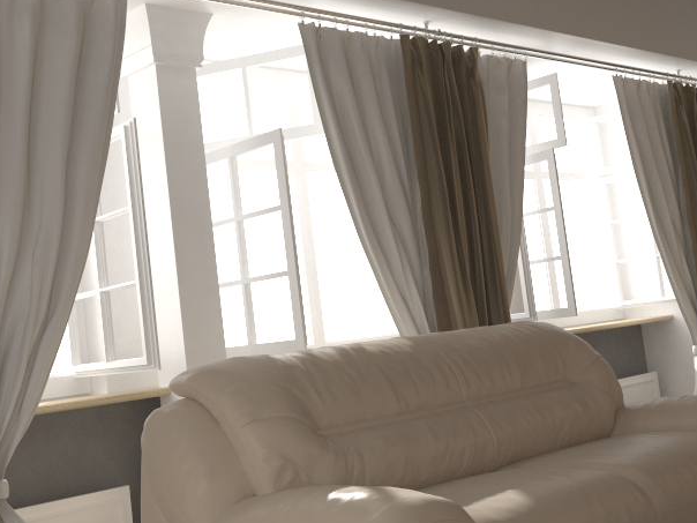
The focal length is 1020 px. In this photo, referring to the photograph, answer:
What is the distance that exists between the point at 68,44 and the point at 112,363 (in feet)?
3.93

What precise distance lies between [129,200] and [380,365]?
3.75ft

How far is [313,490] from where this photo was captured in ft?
8.20

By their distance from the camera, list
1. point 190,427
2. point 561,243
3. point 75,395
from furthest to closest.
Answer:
point 561,243
point 75,395
point 190,427

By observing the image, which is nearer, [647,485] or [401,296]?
[647,485]

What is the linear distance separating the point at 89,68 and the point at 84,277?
3.53 ft

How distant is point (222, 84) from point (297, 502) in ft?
9.64

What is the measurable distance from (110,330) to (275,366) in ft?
3.79

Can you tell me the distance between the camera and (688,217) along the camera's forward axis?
6.10 m

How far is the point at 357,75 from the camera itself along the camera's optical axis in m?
4.36

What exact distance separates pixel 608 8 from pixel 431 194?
6.08 ft

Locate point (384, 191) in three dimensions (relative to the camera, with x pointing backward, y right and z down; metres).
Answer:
(-4.39, 0.15, -0.30)

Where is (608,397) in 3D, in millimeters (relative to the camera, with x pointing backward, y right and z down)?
(-3743, 936, 490)

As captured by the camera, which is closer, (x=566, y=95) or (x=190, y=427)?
(x=190, y=427)

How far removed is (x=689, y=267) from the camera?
6.27 metres

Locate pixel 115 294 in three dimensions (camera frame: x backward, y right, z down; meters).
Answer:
(-4.19, -0.96, 0.14)

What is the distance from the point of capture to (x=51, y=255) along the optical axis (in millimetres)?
3191

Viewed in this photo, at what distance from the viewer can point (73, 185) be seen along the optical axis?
333cm

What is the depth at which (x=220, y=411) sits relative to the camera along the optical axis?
2781mm

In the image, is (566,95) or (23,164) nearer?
(23,164)

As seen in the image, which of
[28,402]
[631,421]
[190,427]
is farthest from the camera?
[631,421]

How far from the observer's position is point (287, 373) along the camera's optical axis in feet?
9.64

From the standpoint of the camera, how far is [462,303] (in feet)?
14.3
